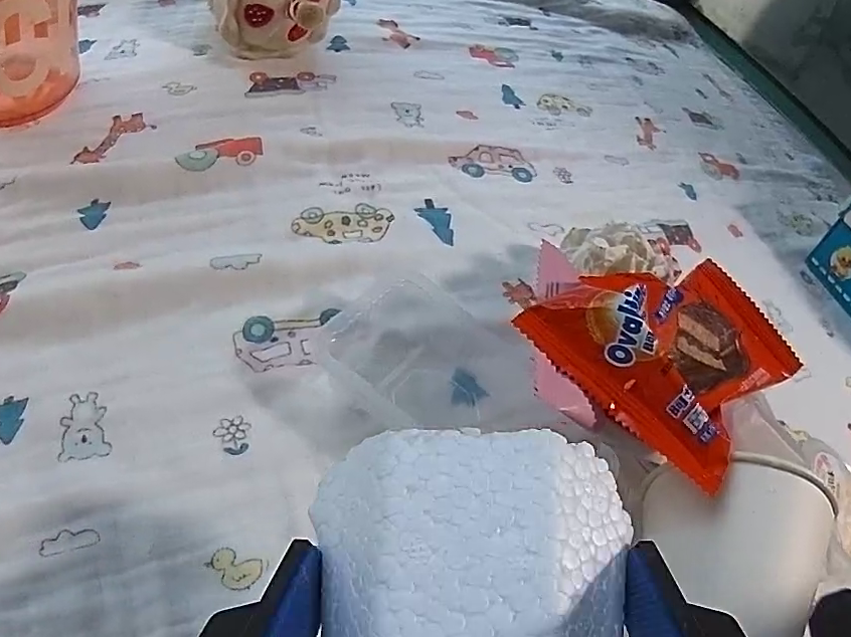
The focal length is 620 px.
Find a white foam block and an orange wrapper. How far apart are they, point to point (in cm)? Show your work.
White foam block: pixel (472, 556), depth ≈ 10.8 cm
Orange wrapper: pixel (657, 352), depth ≈ 19.3 cm
Offset in the image plane ≈ 7.3 cm
Depth offset = 19.3 - 10.8 = 8.5 cm
Total distance = sqrt(offset in the image plane^2 + depth offset^2) = sqrt(7.3^2 + 8.5^2) = 11.2 cm
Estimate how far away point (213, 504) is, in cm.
19.1
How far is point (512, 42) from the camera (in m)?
0.46
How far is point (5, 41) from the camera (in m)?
0.20
